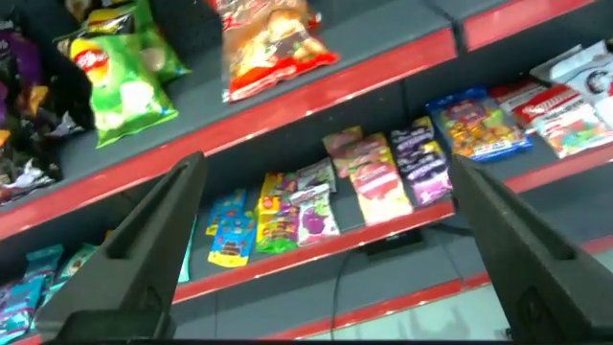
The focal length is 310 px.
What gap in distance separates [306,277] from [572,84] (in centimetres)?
95.6

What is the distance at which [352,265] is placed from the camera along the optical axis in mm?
1130

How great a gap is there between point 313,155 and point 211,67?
0.43 meters

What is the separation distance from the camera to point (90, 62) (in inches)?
20.21

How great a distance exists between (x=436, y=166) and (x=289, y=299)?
2.291ft

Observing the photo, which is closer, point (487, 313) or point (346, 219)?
point (346, 219)

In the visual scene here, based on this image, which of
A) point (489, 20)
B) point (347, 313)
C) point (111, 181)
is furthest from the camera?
point (347, 313)

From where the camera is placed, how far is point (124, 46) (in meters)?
0.53

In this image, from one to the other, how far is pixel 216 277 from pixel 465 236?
0.80 metres

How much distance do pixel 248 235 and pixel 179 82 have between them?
16.50 inches

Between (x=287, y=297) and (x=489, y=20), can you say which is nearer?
(x=489, y=20)

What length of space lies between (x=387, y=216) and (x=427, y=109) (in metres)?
0.34

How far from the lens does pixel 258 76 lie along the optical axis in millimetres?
482

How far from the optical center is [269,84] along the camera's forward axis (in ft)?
1.60

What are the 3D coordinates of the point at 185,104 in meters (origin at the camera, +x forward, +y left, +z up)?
(0.563, 0.215, 0.131)

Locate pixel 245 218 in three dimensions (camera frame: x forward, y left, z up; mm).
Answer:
(894, 170, -111)

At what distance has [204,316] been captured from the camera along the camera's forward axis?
1206 millimetres

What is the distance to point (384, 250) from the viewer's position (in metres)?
1.11

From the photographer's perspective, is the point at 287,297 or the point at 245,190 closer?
the point at 245,190

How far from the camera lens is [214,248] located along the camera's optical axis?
84.2 centimetres

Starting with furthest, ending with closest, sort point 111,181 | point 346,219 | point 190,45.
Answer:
point 346,219
point 190,45
point 111,181

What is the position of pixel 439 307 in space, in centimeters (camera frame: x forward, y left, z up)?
(104.3, -43.8, -42.3)

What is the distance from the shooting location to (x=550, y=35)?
812mm
